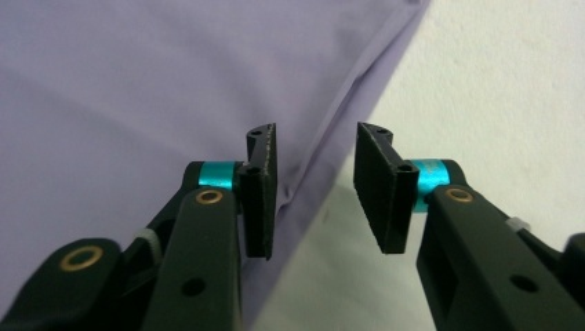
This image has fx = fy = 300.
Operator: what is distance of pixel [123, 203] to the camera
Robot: The estimated depth of pixel [123, 203] from the camera is 11cm.
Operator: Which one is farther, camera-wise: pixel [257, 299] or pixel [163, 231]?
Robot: Between pixel [163, 231] and pixel [257, 299], the one that lies farther from the camera is pixel [257, 299].
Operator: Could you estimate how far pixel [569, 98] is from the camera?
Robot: Measured from the camera, pixel [569, 98] is 13cm away.
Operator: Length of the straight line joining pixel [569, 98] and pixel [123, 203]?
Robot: A straight line from pixel [569, 98] to pixel [123, 203] would be 19cm long.
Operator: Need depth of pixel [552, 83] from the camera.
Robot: The camera sees pixel [552, 83] at a depth of 13cm.
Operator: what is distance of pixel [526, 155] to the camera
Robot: Looking through the camera, pixel [526, 155] is about 12cm away.
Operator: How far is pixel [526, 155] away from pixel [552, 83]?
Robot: distance from pixel [526, 155] to pixel [552, 83] is roughly 4cm
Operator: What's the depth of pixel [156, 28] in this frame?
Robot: Relative to the camera, pixel [156, 28] sits at a depth of 15cm.
